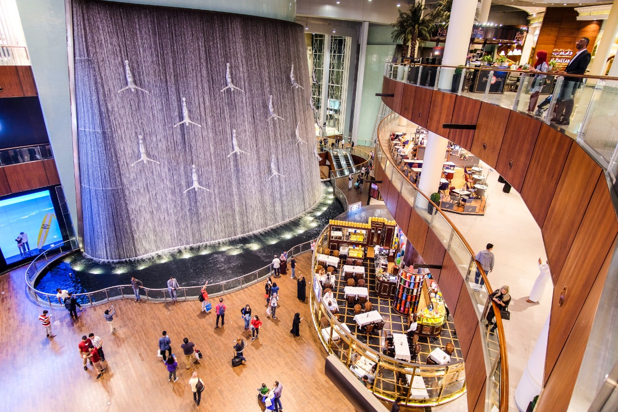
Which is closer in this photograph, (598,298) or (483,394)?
(598,298)

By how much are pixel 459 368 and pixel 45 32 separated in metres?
17.5

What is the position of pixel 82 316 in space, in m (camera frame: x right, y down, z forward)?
(-7.49, 3.65, 11.46)

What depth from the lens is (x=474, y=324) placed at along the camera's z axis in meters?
6.70

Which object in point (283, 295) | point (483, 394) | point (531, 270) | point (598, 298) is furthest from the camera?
point (283, 295)

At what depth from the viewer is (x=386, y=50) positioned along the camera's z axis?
29.2m

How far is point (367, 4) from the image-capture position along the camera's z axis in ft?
85.5

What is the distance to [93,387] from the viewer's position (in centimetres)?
909

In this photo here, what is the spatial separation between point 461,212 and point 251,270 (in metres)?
8.61

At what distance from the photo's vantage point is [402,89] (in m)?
12.4

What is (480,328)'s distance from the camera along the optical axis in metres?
6.24

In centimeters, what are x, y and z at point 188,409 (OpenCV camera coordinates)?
(-304, 510, 871)

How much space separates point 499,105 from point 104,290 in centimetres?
1308

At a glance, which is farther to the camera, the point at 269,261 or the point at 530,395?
the point at 269,261

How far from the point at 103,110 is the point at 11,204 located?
5.51 metres

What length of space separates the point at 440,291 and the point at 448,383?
9.13 feet

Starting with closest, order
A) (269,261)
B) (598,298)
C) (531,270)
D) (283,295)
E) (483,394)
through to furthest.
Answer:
1. (598,298)
2. (483,394)
3. (531,270)
4. (283,295)
5. (269,261)

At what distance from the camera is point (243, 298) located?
12.9 metres

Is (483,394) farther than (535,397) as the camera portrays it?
Yes

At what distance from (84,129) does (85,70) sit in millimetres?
2224

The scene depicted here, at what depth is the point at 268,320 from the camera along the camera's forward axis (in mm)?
11836

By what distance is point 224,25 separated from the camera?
14711 millimetres

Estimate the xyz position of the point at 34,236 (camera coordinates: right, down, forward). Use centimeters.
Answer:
(-1178, 132, 1487)
